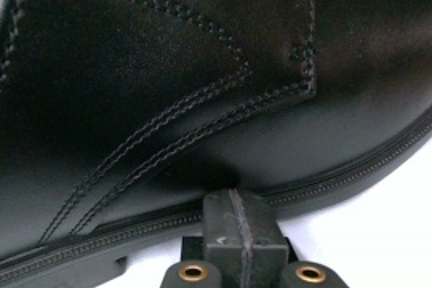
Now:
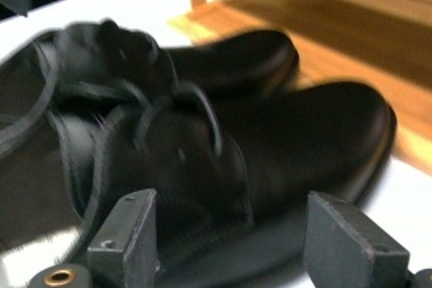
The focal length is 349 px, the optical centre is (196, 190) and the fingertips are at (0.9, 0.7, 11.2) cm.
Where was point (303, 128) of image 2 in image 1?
out of view
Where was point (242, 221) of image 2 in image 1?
[299, 88]
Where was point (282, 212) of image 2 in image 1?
[356, 86]
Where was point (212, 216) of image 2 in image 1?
[251, 70]
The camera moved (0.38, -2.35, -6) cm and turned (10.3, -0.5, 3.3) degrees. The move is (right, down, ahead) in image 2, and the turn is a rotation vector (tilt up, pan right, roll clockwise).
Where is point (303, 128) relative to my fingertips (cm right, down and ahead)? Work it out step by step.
Match in image 1: out of view, so can't triangulate
Estimated depth: about 19.5 cm
Right of the camera = (x - centre x) * depth / focal length = (303 - 196) * 19.5 / 349 = 6.0 cm
Down from the camera = (y - centre y) * depth / focal length = (128 - 190) * 19.5 / 349 = -3.5 cm
From the fingertips = (right, down, depth) - fingertips = (6.0, -3.5, 19.5) - (0.9, 0.7, 11.2) = (5.1, -4.2, 8.3) cm
Between the fingers? no
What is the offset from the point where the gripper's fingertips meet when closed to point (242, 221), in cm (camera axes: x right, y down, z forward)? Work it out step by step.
Match in image 1: (299, 88)
Lens distortion: small
Corrected for the turn = (299, 88) rotated by (-10.3, 0.5, -3.3) degrees = (294, 148)
Shift in y = 148 - 221 = -73 px
Pixels from centre = 148 - 190 = -42 px
Depth = (focal length * move down - pixels from centre * move ahead) / shift = (349 * (-2.35) - (-42) * (-6)) / (-73) = (-820.15 - 252) / (-73) = -1072.15 / (-73) = 14.7 cm
Right of the camera = (x - centre x) * depth / focal length = (242 - 196) * 14.7 / 349 = 1.9 cm
Down from the camera = (y - centre y) * depth / focal length = (221 - 190) * 14.7 / 349 = 1.3 cm
From the fingertips = (right, down, depth) - fingertips = (1.9, 1.3, 14.7) - (0.9, 0.7, 11.2) = (1.0, 0.6, 3.5) cm
Between the fingers? no
